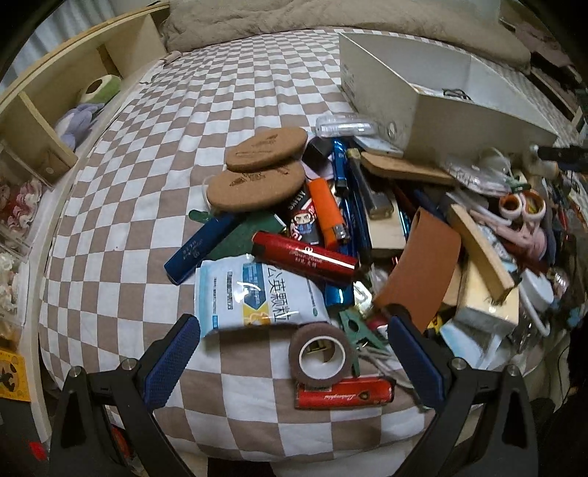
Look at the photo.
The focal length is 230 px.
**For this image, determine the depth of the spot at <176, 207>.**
23.5cm

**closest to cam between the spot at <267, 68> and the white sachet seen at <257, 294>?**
The white sachet seen at <257, 294>

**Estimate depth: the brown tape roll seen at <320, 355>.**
16.0cm

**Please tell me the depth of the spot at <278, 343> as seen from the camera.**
16.7cm

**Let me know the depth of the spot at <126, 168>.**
28.0cm

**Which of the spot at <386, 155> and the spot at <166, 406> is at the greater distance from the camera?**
The spot at <386, 155>

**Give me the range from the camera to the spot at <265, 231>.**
18.6cm

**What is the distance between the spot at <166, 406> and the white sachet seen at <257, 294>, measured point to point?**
13.8cm

